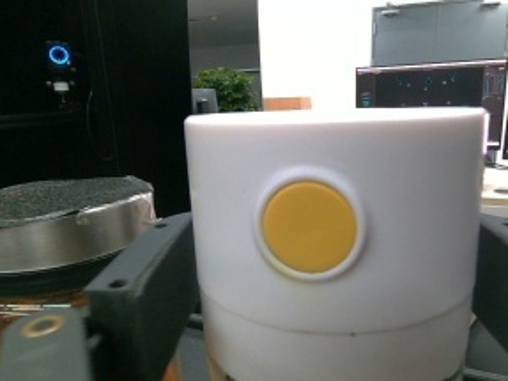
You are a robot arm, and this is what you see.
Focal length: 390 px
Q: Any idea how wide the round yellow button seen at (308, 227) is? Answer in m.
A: 0.015m
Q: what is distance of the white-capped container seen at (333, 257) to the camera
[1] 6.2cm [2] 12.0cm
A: [1] 6.2cm
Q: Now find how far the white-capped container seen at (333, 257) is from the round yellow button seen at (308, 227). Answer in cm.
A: 0.6cm
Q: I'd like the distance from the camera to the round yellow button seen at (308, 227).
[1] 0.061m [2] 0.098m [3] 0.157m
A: [1] 0.061m
